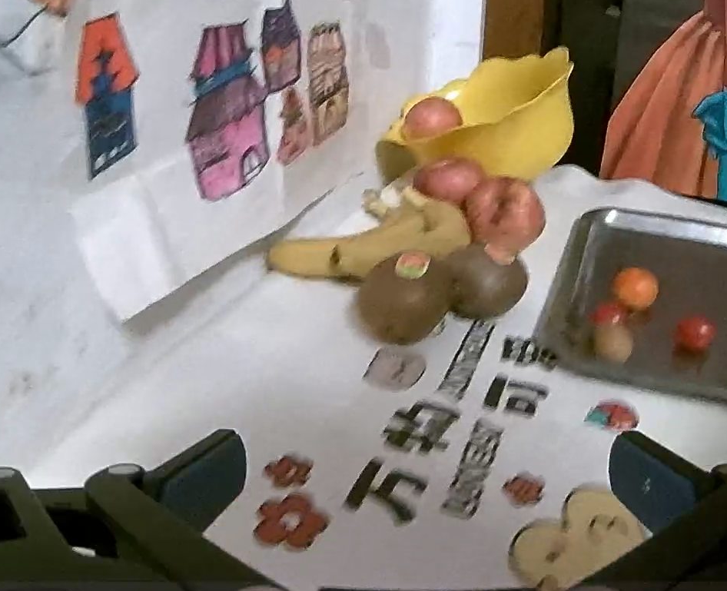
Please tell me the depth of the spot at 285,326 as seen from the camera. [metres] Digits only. 0.360
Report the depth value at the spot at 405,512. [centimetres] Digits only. 23.0
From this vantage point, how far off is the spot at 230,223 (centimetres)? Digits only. 36.1
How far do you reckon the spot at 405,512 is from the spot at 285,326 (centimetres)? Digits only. 16.3
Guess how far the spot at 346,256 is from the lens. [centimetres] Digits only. 38.2
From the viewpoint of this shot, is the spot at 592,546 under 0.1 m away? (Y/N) N
